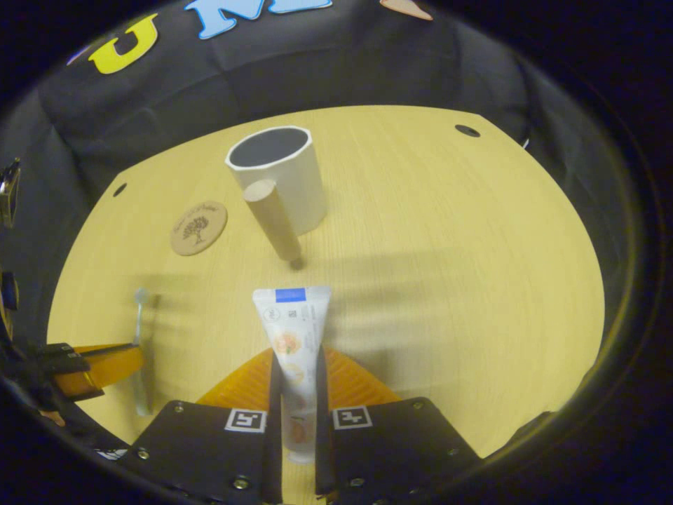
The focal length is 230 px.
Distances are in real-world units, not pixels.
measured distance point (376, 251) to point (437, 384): 158 mm
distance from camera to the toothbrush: 133 mm
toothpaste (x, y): (294, 351)
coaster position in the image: (198, 228)
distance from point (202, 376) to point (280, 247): 167 mm
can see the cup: yes
